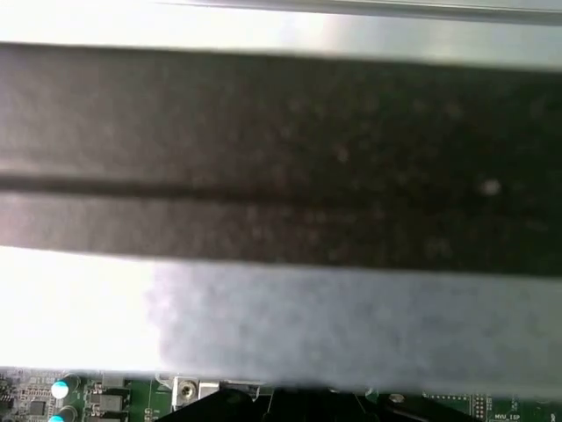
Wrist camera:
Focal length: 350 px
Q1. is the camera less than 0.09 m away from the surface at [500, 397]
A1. no

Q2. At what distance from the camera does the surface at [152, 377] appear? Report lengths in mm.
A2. 163 mm

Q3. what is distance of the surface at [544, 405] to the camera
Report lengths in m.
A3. 0.162 m

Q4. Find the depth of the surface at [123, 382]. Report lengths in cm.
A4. 15.7 cm

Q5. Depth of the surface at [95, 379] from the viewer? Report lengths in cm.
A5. 16.3 cm

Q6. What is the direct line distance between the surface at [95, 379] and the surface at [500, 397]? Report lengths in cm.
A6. 19.2 cm

